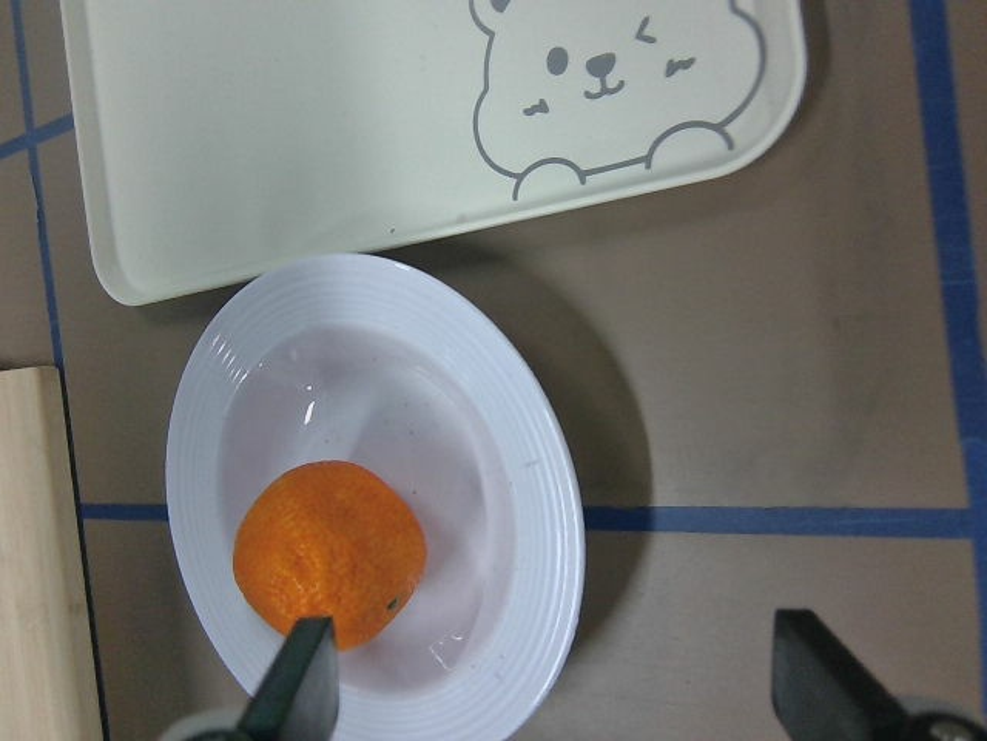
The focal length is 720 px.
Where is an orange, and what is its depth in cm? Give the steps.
Pixel: (330, 544)
Edges: (264, 619), (393, 491)
Size in the image = √((393 − 264)² + (619 − 491)²) = 182 px
Physical size ≈ 7.0 cm
Depth = focal length × physical size ÷ size in the image = 720 × 7.0 ÷ 182 = 27.7 cm
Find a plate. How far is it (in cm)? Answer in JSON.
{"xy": [355, 358], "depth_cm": 31.8}
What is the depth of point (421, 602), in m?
0.32
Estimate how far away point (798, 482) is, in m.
0.25
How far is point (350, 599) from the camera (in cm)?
27.2
